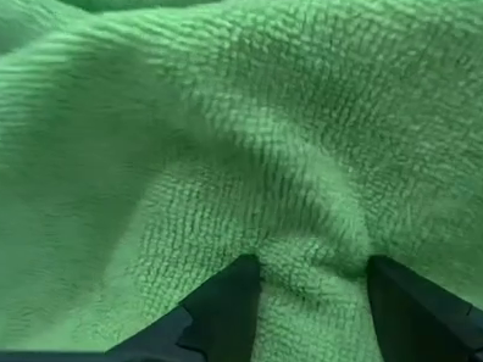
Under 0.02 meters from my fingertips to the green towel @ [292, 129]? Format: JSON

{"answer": false}

